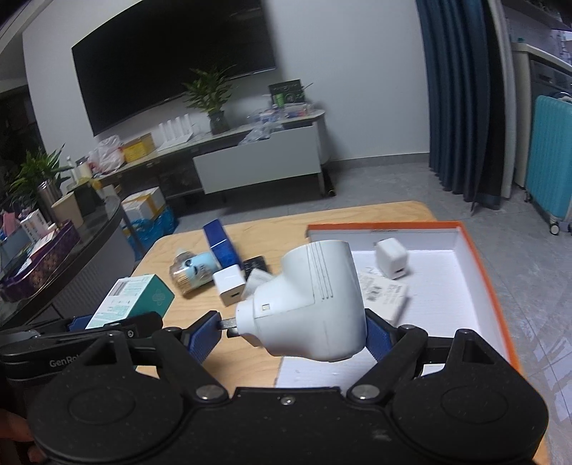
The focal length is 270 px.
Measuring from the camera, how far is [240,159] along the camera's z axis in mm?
1191

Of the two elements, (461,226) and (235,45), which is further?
(235,45)

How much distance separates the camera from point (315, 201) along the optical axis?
4.588 feet

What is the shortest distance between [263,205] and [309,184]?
32.5 centimetres

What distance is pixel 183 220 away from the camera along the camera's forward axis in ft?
5.065

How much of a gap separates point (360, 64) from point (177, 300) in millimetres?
1570

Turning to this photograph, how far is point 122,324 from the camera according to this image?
6.19 inches

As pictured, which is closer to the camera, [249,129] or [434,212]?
[434,212]

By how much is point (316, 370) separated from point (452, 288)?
0.200 metres

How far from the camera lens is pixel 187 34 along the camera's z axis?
108.4 cm

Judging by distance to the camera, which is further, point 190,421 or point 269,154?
point 269,154

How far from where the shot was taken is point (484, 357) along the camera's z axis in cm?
6.7

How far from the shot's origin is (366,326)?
4.41 inches

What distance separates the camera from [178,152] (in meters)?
1.276

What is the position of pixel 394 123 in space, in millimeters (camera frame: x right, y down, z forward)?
(677, -811, 1469)

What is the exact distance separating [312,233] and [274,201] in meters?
1.130

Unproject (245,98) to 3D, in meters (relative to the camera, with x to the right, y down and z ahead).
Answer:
(-0.262, -0.929, 1.423)
